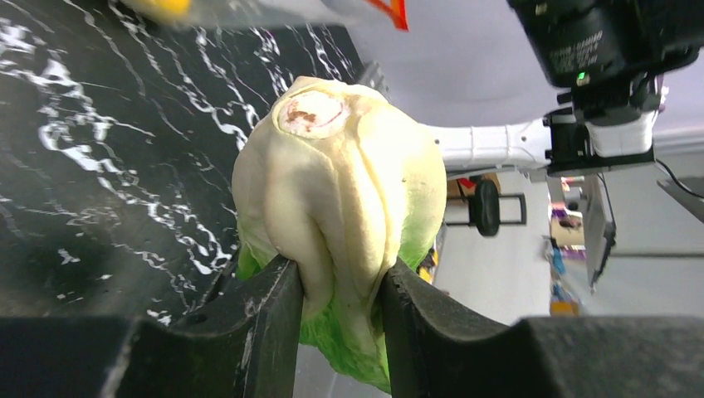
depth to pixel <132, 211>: 0.34 m
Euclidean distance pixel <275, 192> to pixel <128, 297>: 0.30 m
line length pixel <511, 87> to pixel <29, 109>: 0.74 m
